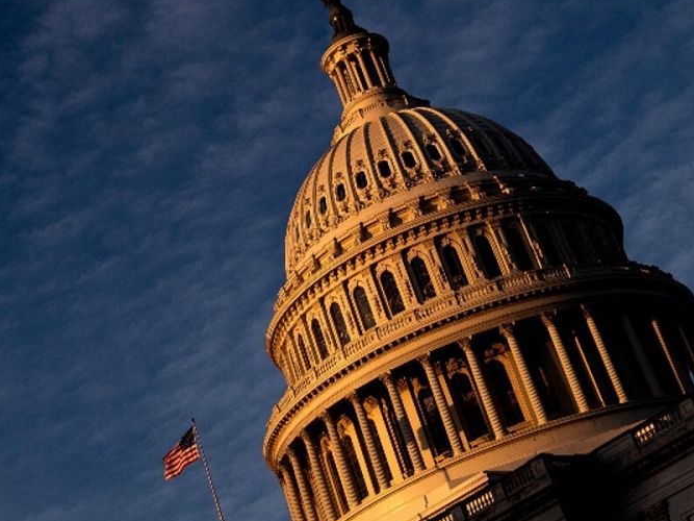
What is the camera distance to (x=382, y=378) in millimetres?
79523

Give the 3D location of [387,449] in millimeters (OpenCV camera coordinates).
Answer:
(2232, 10602, 80120)

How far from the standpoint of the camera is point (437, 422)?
259 feet

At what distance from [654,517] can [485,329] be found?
27381mm

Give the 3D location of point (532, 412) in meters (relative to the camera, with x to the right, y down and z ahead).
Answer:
(9.68, 7.98, 76.04)

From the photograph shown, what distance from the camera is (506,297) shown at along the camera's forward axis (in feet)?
256

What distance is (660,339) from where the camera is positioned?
8153cm

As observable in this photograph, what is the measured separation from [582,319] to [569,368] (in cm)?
384

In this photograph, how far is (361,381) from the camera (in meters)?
80.0

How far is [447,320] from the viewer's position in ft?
257

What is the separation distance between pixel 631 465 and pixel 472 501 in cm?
844

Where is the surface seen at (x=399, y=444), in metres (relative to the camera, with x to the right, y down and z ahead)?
(2.80, 10.07, 78.29)

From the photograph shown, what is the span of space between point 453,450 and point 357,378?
7.40m

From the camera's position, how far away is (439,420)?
78.7 m

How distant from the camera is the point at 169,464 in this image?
248 ft

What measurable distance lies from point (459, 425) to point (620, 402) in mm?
8435

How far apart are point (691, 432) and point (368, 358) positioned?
103 ft

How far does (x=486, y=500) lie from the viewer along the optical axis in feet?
188
